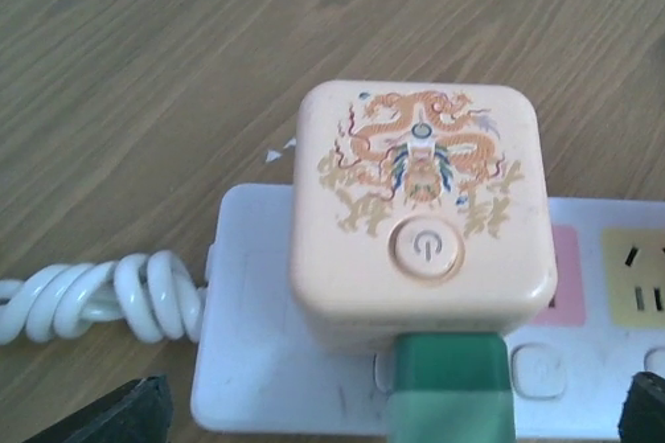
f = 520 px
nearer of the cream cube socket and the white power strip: The cream cube socket.
